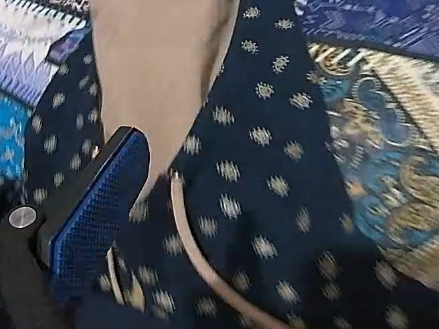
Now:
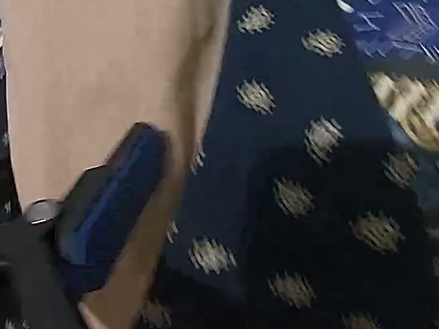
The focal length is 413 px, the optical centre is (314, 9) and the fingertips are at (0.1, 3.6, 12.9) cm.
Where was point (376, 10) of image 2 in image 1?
[314, 14]
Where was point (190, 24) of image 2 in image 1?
[216, 15]
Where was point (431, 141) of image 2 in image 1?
[333, 70]
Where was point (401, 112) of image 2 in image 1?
[320, 58]
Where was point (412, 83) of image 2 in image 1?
[328, 47]
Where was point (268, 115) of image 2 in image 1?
[255, 54]
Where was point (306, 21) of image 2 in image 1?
[277, 15]
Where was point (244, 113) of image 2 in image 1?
[244, 54]
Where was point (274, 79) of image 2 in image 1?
[259, 39]
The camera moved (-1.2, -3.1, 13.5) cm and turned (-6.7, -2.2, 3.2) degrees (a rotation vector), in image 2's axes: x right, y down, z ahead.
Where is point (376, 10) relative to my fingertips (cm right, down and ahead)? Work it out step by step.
Same point in image 1: (314, 14)
Lens distortion: small
Corrected for the turn = (314, 14) rotated by (6.7, 2.2, -3.2) degrees = (329, -35)
Parallax in x = 329 - 376 = -47 px
Pixels from centre = 329 - 314 = 15 px
Depth = (focal length · move right - pixels from centre · move ahead) / parallax = (413 · (-1.2) - 15 · 13.5) / (-47) = (-495.6 - 202.5) / (-47) = -698.1 / (-47) = 14.9 cm
Right of the camera = (x - centre x) · depth / focal length = (376 - 314) · 14.9 / 413 = 2.2 cm
Down from the camera = (y - centre y) · depth / focal length = (10 - 9) · 14.9 / 413 = 0.0 cm
From the fingertips = (right, down, depth) - fingertips = (2.2, 0.0, 14.9) - (0.1, 3.6, 12.9) = (2.1, -3.6, 2.0) cm
Would closing now pinch that exact spot? no
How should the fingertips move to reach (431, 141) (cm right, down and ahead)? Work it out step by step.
Same point in image 1: (333, 70)
Lens distortion: noticeable, but triangulation still works here
Corrected for the turn = (333, 70) rotated by (6.7, 2.2, -3.2) degrees = (351, 20)
Parallax in y = 20 - 141 = -121 px
Pixels from centre = 20 - 9 = 11 px
Depth = (focal length · move down - pixels from centre · move ahead) / parallax = (413 · (-3.1) - 11 · 13.5) / (-121) = (-1280.3 - 148.5) / (-121) = -1428.8 / (-121) = 11.8 cm
Right of the camera ≈ 3.6 cm
Down from the camera ≈ 4.0 cm
From the fingertips = (right, down, depth) - fingertips = (3.6, 4.0, 11.8) - (0.1, 3.6, 12.9) = (3.5, 0.4, -1.1) cm
Would closing now pinch that exact spot? maybe
